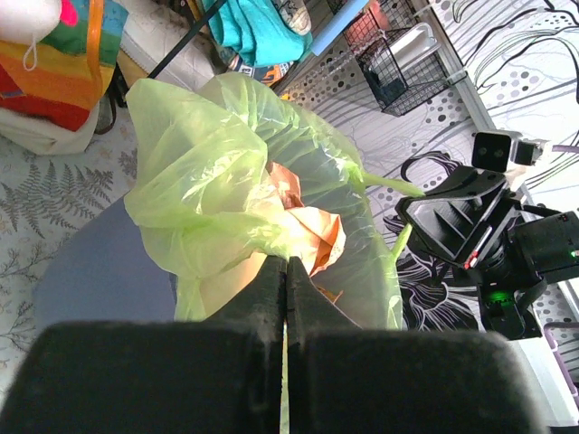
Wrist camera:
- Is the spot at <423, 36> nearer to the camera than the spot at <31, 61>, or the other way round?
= spot at <31, 61>
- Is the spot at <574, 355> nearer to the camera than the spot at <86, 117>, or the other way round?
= spot at <86, 117>
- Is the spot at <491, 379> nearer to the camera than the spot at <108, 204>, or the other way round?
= spot at <491, 379>
